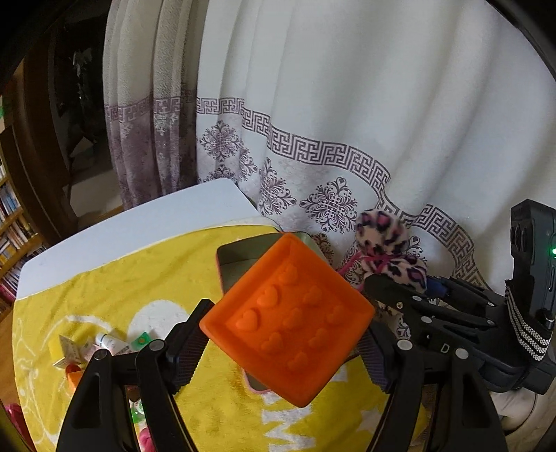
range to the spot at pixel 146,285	342 mm.
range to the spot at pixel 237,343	72 mm.
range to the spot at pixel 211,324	72 mm.
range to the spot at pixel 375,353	76 mm.
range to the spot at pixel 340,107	281 mm.
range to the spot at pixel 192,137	582 mm.
